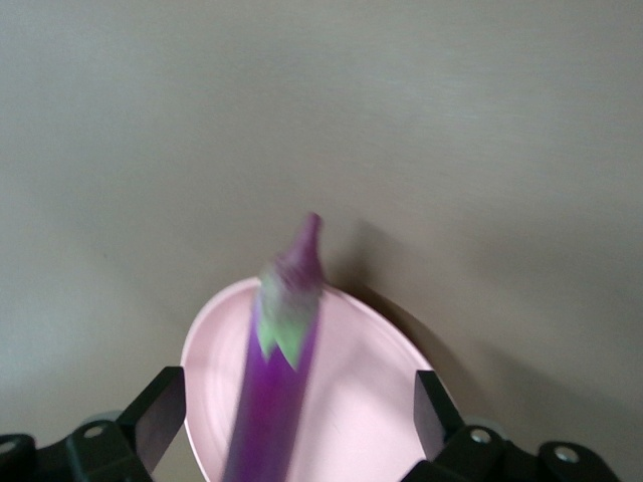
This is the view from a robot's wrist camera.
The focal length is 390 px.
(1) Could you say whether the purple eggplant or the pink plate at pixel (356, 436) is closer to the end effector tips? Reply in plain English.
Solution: The purple eggplant is nearest.
